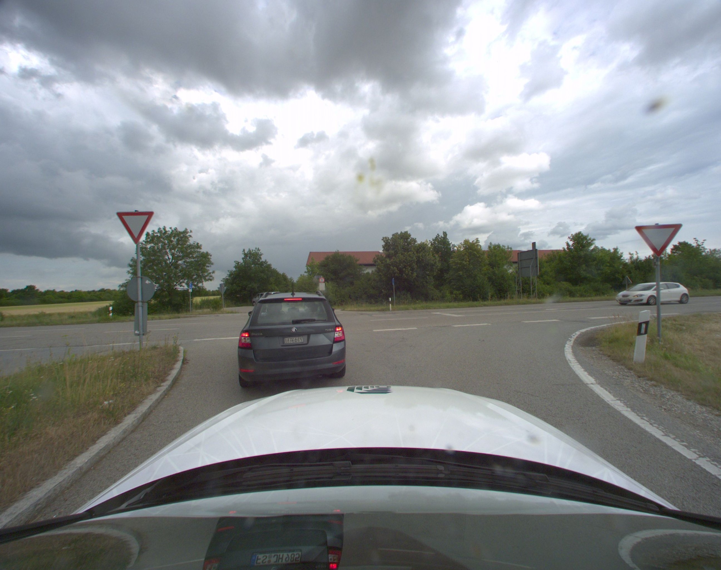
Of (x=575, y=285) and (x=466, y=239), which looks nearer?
(x=466, y=239)

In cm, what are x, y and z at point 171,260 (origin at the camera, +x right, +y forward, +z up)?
(-1998, 2773, 236)

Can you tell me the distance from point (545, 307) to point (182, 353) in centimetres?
2081

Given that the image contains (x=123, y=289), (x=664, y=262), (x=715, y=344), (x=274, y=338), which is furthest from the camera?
(x=664, y=262)

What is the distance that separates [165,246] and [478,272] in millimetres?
33155

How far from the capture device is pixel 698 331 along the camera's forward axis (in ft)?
24.8

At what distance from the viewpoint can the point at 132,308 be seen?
25479mm

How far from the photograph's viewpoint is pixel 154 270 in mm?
25106

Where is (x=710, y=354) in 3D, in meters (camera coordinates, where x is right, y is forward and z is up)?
(6.96, 5.44, -1.42)

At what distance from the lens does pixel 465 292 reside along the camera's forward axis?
30.2m

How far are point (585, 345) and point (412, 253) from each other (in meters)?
22.7

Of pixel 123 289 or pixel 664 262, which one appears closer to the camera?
pixel 123 289

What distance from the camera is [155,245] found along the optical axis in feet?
87.5

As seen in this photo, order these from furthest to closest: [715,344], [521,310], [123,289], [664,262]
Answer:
[664,262] → [123,289] → [521,310] → [715,344]

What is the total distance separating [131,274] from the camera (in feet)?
78.1

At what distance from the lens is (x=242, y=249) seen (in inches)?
1686

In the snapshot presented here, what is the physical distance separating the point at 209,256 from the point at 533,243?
33009 millimetres

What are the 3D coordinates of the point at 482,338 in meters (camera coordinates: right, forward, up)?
(3.27, 7.52, -1.52)

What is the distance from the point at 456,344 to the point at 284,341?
4.80 m

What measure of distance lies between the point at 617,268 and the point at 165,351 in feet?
154

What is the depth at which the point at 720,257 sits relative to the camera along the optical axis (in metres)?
37.0

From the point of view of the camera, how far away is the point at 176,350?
19.8 ft

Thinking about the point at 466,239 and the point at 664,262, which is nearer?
the point at 466,239
